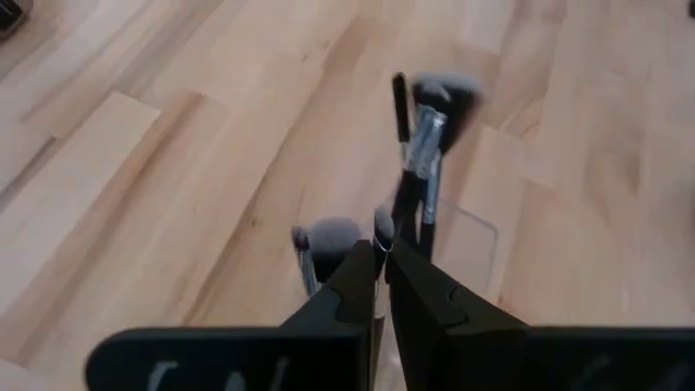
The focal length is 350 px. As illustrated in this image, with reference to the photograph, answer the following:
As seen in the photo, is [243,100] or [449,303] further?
[243,100]

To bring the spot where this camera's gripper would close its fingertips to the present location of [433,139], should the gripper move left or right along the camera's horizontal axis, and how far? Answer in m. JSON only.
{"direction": "right", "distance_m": 0.024}

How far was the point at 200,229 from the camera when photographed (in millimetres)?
229

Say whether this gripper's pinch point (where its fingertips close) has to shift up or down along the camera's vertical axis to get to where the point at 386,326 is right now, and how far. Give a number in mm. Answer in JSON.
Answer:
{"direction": "down", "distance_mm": 60}

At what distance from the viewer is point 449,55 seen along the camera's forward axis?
0.309 m

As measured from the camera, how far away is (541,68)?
318mm

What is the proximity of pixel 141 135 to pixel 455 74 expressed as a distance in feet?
0.829

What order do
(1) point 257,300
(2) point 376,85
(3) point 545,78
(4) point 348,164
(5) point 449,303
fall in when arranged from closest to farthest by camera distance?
(5) point 449,303 < (1) point 257,300 < (4) point 348,164 < (2) point 376,85 < (3) point 545,78

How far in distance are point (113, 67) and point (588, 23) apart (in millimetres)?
433

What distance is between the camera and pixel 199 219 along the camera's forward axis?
0.231 m

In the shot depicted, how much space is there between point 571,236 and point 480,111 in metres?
0.120

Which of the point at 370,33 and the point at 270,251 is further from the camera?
the point at 370,33

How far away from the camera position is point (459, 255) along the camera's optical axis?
0.803ft

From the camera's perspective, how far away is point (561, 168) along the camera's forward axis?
0.924ft

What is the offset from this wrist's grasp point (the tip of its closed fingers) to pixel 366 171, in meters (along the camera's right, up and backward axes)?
(0.002, 0.039, -0.149)

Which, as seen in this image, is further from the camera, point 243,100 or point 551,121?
point 551,121

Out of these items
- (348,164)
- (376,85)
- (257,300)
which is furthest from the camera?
(376,85)

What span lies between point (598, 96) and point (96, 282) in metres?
0.419

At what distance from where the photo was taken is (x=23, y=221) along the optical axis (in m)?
0.217

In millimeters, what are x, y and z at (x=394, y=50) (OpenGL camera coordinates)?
(38, 128, -304)

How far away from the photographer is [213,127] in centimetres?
25.6

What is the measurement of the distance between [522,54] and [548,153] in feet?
0.335

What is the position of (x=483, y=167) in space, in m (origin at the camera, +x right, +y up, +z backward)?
(0.104, 0.024, -0.273)

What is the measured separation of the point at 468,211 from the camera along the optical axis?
10.14 inches

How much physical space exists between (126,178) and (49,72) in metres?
0.108

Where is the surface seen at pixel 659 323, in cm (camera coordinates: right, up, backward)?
(21.9, -8.8, -24.6)

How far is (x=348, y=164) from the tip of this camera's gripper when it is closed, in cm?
15.6
